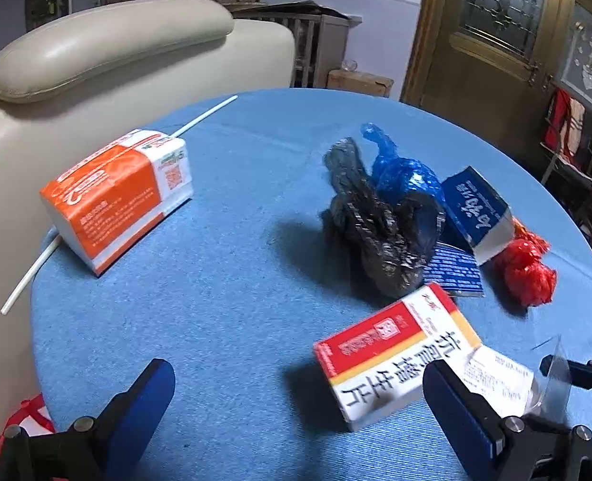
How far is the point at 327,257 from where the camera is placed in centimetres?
24.7

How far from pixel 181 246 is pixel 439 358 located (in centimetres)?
21.6

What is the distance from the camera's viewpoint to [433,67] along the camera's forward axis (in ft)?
6.475

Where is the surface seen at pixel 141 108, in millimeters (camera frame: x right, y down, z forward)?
(-269, -243, 429)

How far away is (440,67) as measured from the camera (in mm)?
1942

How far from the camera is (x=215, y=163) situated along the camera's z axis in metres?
0.347

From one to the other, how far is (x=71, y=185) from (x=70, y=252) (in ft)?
0.272

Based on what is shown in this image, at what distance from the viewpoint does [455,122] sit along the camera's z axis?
7.200 ft

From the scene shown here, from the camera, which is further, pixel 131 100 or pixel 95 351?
pixel 131 100

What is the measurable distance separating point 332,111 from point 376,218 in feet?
1.347

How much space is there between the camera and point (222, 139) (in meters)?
0.402

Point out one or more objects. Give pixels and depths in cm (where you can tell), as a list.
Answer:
- black bag (373, 232): 18.7 cm
- beige chair (106, 47)
- red bag (525, 270): 21.0 cm
- thin white stick (207, 115): 47.3 cm
- torn blue carton (478, 208): 23.7 cm
- blue bag (401, 174): 26.0 cm

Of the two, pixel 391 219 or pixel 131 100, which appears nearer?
pixel 391 219

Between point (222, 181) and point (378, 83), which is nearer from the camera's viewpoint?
point (222, 181)

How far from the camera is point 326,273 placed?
0.768ft

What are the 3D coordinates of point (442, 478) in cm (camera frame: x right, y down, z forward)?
(9.4, 14.5, 12.0)

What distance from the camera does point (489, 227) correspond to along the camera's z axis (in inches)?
8.77

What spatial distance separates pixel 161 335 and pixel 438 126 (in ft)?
2.185
